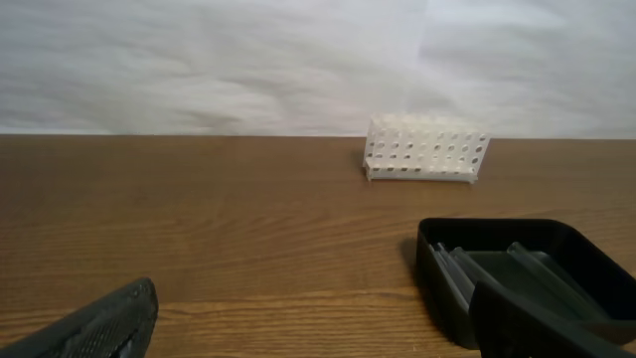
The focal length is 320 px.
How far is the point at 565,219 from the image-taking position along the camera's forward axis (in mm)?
449

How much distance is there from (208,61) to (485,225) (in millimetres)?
493

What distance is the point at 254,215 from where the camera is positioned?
1.356ft

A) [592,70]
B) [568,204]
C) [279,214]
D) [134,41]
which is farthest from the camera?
[592,70]

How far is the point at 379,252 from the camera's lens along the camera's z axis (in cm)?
36.7

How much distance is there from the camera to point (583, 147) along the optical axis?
681 millimetres

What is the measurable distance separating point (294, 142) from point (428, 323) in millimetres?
401

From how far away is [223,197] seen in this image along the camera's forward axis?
1.452 feet

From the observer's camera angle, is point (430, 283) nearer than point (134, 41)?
Yes

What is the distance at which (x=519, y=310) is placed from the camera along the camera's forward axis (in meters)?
0.076

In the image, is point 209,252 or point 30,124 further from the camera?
point 30,124

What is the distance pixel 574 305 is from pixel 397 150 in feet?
0.895

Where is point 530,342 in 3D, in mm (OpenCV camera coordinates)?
(48, 36, 71)

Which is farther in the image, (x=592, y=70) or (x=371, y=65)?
(x=592, y=70)

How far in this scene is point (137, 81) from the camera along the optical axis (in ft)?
1.823

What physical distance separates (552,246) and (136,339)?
1.422 ft

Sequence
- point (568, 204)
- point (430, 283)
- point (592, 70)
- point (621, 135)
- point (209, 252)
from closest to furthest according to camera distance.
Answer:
point (430, 283), point (209, 252), point (568, 204), point (592, 70), point (621, 135)

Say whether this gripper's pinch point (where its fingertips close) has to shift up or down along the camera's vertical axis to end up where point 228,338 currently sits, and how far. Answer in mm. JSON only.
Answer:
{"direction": "down", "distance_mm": 96}

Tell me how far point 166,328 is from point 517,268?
0.365m

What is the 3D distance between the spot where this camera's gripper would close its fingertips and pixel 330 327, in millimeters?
207

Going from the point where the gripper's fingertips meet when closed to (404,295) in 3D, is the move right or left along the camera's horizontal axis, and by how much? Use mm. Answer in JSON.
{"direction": "right", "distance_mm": 91}

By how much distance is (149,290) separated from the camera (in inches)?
3.69

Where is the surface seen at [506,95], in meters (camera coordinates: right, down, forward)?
(0.395, -0.170, 0.649)

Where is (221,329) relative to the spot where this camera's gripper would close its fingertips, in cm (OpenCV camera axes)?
(-7.8, 9.2, 17.6)

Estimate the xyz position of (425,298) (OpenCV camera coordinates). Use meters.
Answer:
(0.111, 0.117, 0.314)

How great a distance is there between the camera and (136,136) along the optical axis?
59.4cm

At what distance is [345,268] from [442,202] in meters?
0.208
